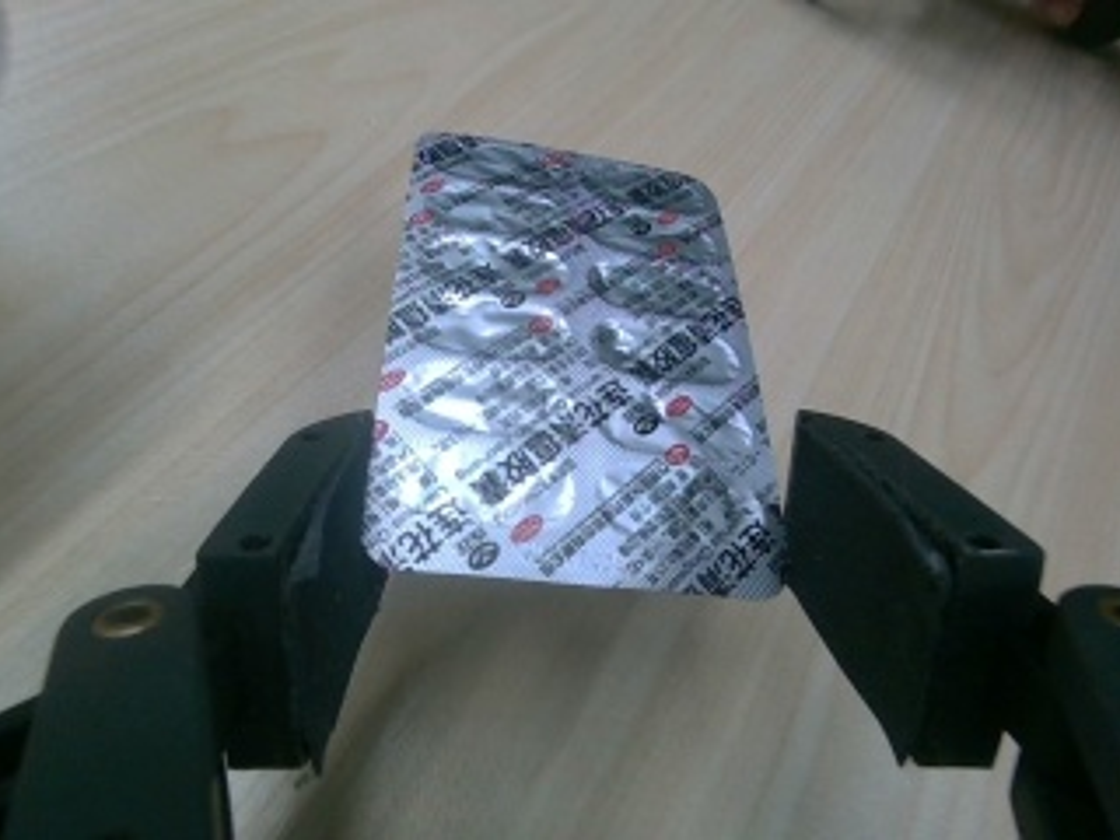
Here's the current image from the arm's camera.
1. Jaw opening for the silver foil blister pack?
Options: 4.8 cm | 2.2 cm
4.8 cm
